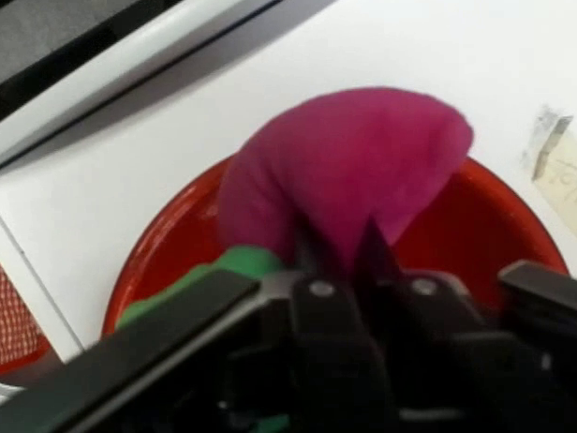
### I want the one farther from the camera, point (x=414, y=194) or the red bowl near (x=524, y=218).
the red bowl near (x=524, y=218)

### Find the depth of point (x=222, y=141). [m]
0.267 m

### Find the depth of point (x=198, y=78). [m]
0.263 m

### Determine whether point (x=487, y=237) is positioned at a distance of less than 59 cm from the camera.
yes

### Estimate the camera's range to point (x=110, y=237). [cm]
26.3 cm

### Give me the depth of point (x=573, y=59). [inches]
11.1 in

